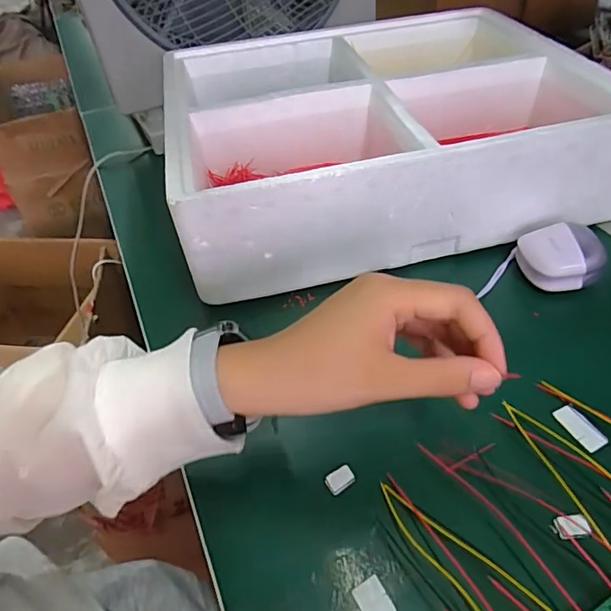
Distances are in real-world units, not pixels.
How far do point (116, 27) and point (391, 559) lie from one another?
0.59 m

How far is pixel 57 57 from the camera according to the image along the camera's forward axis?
1521 mm

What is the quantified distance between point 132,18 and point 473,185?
42.7 centimetres

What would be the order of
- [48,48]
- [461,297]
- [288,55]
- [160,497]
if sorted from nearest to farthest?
[461,297] < [288,55] < [160,497] < [48,48]

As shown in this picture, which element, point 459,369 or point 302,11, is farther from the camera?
point 302,11

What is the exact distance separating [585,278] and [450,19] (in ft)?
1.26

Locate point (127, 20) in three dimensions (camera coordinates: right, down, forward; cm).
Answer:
(-19.5, -31.5, 54.5)

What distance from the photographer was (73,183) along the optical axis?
1.22m

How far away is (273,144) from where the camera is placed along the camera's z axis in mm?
474

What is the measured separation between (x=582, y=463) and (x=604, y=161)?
0.786 ft

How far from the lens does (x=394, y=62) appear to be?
1.919 ft

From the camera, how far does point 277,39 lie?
550mm

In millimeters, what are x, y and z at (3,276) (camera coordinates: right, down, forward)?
(-713, -72, 1232)

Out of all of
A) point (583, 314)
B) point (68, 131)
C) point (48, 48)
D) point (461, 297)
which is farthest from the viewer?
point (48, 48)

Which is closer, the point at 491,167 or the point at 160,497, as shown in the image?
the point at 491,167

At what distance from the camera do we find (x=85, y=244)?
117.3 cm

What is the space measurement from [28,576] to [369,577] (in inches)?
9.86

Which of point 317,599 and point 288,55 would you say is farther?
point 288,55

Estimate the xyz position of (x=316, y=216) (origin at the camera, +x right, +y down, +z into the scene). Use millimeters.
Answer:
(9, -64, 359)

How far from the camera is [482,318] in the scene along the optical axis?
234mm

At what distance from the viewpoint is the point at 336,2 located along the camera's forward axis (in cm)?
62.6

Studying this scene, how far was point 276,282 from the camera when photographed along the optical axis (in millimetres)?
393

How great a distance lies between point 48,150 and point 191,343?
43.66 inches
